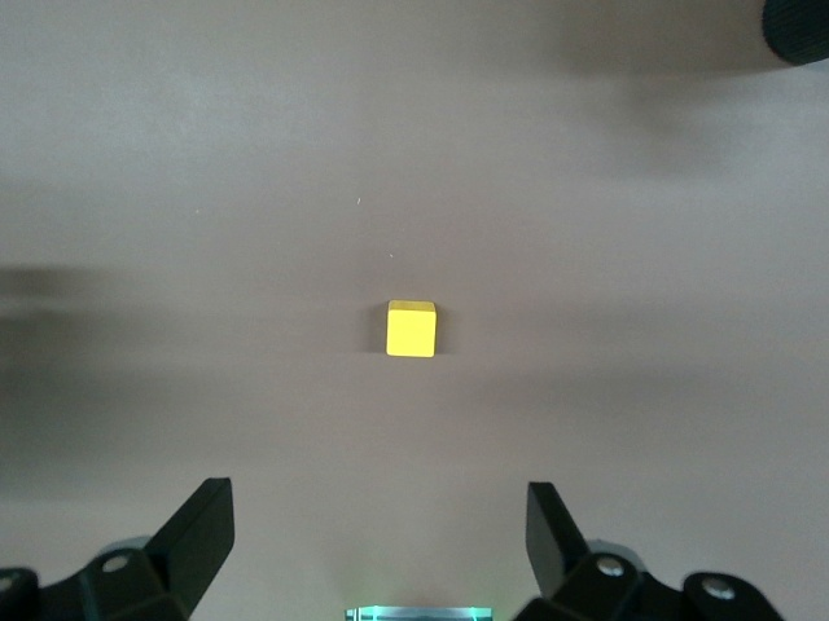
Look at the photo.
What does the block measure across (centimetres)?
5.1
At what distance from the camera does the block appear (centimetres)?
51.6
